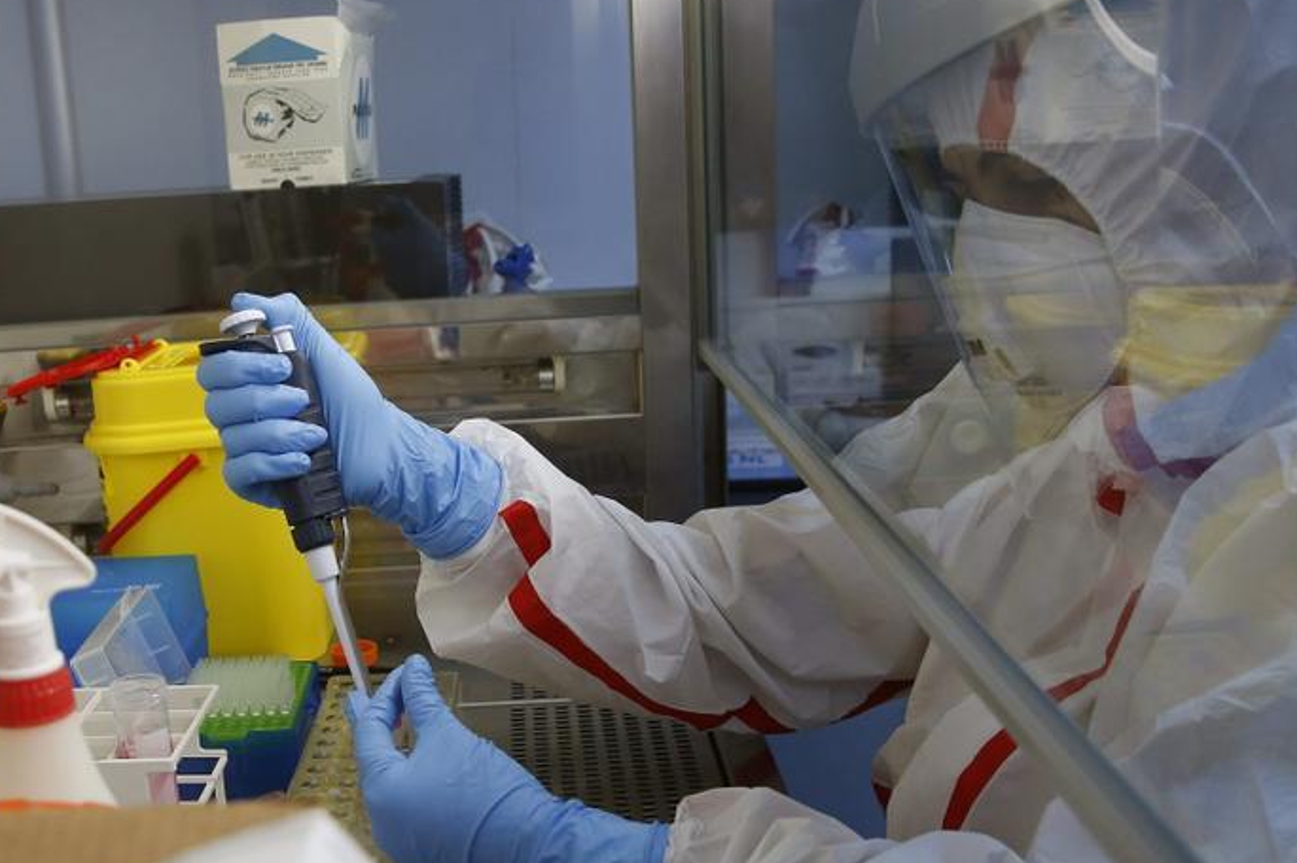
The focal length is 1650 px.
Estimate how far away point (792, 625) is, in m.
1.24
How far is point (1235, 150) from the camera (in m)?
0.82
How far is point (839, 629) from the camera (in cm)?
124.8
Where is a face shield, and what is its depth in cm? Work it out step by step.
Pixel: (1082, 209)
Endpoints: (1023, 23), (1154, 392)
Size in the image = sqrt((1154 - 1023)^2 + (392 - 23)^2) = 392 px
Actual size: about 21.4 cm
Distance = focal length * actual size / size in the image = 1650 * 21.4 / 392 = 90.1 cm
